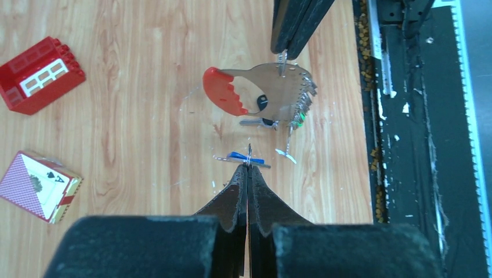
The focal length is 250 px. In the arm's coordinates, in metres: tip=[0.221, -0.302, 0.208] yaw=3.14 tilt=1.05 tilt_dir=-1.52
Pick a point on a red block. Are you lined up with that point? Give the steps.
Red block: pixel (42, 73)
Going straight down, the gripper lands at: (260, 176)
Gap right in the image ≈ -0.328 m
Gap up in the image ≈ 0.150 m
Image right, in the arm's axes = (cos(yaw), sin(yaw)) = (cos(3.14), sin(3.14)) = (-1.000, 0.002)
Image up, in the arm's axes = (-sin(yaw), cos(yaw)) = (-0.002, -1.000)
Move = gap right · image right + gap up · image up = -0.328 · (-1.000, 0.002) + 0.150 · (-0.002, -1.000) = (0.328, -0.151) m
Target = tip + move = (0.221, -0.302) + (0.328, -0.151) = (0.549, -0.453) m
Length of the move = √(0.328² + (-0.151)²) = 0.361 m
Lined up (within 0.02 m)? 0.361 ≥ 0.02, so no
